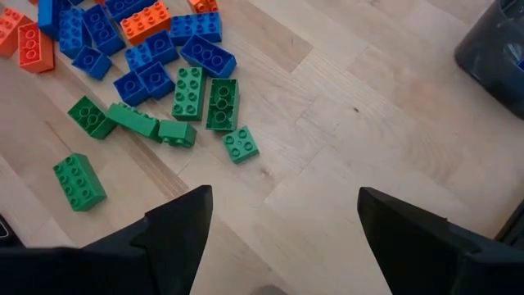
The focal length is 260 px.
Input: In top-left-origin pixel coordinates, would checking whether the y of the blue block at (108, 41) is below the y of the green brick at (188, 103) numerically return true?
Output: yes
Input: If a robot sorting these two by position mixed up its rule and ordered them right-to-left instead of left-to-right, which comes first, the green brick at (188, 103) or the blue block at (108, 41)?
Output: the green brick
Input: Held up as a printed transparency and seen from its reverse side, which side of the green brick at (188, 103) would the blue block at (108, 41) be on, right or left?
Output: right
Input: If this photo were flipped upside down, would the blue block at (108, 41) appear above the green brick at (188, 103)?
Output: no
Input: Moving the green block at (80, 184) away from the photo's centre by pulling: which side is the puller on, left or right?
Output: left
